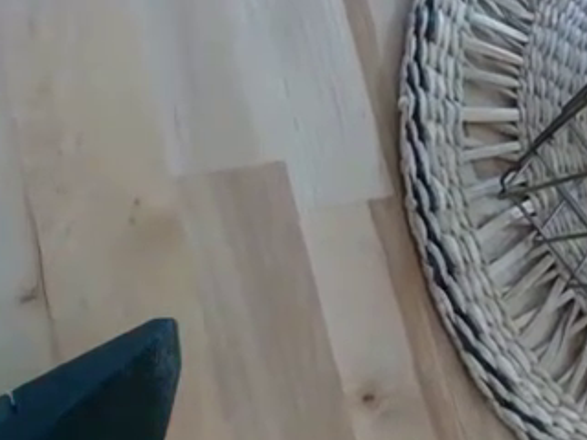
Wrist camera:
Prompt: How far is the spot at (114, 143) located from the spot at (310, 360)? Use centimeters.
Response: 9.9

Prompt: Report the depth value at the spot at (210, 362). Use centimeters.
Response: 19.7

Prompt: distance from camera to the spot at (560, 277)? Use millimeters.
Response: 252

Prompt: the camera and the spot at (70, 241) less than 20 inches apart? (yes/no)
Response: Yes.

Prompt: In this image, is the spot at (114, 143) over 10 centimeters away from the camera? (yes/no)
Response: Yes.

